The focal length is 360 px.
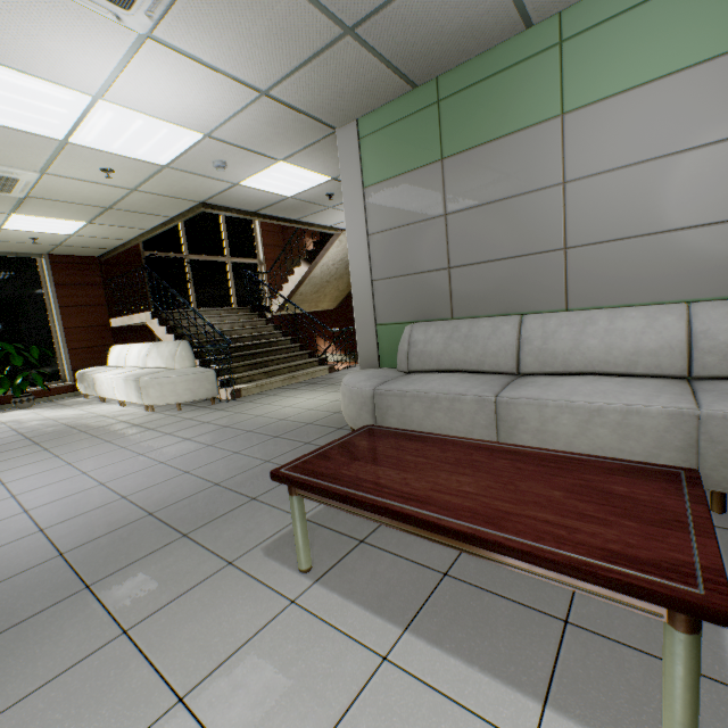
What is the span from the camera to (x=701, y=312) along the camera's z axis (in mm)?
2367

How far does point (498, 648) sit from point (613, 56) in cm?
364

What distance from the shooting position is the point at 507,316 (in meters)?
3.17

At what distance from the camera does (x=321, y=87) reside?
3268mm

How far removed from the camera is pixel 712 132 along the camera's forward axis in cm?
232

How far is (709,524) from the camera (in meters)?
1.07

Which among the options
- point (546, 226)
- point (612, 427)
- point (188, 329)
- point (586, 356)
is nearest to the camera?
point (612, 427)

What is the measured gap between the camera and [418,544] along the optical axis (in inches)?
76.4

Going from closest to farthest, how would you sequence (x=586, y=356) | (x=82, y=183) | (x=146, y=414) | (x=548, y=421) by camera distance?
1. (x=548, y=421)
2. (x=586, y=356)
3. (x=82, y=183)
4. (x=146, y=414)

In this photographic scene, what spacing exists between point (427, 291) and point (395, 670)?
309 centimetres

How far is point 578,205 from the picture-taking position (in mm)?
2816

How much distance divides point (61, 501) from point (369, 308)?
129 inches

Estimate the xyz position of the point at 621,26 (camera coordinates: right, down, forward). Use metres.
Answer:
(1.77, -2.32, 2.50)

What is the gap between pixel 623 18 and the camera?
8.16ft

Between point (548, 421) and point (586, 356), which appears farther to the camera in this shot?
point (586, 356)

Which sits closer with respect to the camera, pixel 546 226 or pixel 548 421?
pixel 548 421

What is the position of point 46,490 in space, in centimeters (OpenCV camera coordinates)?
(-275, 110, 315)

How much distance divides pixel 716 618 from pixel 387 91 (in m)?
4.12

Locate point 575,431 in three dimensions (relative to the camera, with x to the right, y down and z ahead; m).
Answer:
(1.32, 0.42, 2.27)

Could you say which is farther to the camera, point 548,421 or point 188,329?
point 188,329

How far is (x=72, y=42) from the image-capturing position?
2.52 m

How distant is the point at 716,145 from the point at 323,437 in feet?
12.4

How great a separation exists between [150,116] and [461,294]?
3.42m
